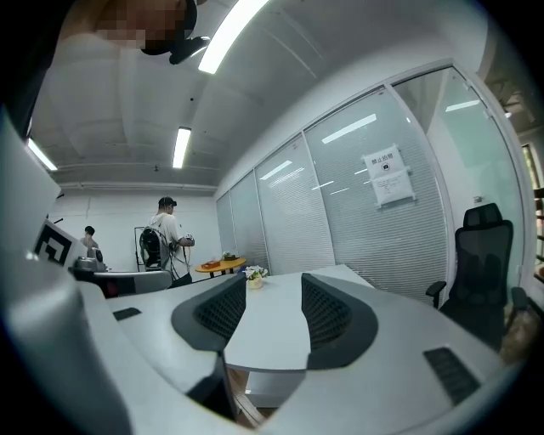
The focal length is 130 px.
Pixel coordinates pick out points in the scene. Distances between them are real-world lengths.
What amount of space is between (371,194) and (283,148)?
53.21 inches

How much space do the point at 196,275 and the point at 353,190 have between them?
434.3cm

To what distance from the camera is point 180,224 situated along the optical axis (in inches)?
136.59

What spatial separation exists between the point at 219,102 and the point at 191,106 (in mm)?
589

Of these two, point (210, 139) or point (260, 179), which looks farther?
point (210, 139)

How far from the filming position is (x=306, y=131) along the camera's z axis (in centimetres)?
147.1

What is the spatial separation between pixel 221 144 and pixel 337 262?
150.15 inches

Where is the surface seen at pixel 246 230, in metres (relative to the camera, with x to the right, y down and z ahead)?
(-0.588, 0.353, 2.741)

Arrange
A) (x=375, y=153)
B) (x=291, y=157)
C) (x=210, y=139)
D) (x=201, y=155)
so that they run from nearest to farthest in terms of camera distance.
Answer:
(x=375, y=153) < (x=291, y=157) < (x=210, y=139) < (x=201, y=155)

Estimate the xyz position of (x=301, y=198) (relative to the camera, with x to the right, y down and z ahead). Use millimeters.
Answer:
(362, -207, 1627)

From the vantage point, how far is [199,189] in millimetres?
3757

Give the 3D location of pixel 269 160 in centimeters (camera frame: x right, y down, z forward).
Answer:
(-5.5, -90.6, 204.8)

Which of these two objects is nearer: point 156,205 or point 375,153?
point 375,153

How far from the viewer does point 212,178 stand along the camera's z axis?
421.0cm

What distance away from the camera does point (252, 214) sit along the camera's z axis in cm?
253.5

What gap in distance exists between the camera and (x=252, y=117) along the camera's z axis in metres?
2.353

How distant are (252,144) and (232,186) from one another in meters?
1.169

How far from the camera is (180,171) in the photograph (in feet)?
11.738

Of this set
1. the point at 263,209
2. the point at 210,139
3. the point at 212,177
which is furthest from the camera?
the point at 212,177

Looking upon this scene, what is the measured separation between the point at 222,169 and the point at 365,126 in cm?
362.8

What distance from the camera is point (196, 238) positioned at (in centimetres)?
366.0

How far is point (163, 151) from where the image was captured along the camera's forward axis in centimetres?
279.3

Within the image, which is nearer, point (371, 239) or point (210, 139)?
point (371, 239)
